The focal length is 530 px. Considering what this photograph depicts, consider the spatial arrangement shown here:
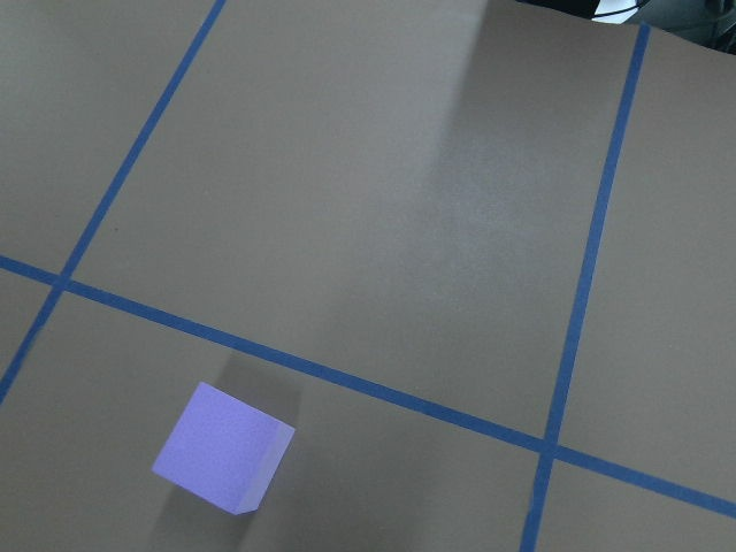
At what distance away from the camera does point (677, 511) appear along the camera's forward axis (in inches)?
14.68

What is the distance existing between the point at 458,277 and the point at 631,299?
0.14 m

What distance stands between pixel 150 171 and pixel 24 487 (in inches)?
10.33

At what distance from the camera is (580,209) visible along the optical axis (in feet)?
1.48

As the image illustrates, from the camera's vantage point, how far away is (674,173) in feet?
1.51

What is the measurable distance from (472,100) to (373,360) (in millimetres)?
255

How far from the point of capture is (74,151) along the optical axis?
46.9cm

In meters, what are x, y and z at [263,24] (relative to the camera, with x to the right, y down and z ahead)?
(-0.101, -0.242, 0.514)

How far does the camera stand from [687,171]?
46.1 cm

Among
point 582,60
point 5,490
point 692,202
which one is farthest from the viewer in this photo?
point 582,60

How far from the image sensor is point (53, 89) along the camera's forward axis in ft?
1.61

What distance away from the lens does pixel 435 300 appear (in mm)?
424

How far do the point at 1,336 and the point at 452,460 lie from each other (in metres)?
0.36

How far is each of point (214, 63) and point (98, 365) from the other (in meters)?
0.29

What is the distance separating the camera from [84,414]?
0.40 m

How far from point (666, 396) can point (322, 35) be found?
1.423 feet

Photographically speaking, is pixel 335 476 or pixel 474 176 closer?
pixel 335 476

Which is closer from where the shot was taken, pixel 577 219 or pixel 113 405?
pixel 113 405

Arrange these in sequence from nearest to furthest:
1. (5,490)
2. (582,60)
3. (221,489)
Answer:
(221,489) < (5,490) < (582,60)

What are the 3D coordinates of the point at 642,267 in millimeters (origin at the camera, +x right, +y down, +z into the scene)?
(224, -5, 433)

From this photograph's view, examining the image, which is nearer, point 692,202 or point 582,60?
point 692,202

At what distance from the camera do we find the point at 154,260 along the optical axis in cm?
43.6

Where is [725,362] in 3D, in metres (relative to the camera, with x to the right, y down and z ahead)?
(0.275, 0.068, 0.407)
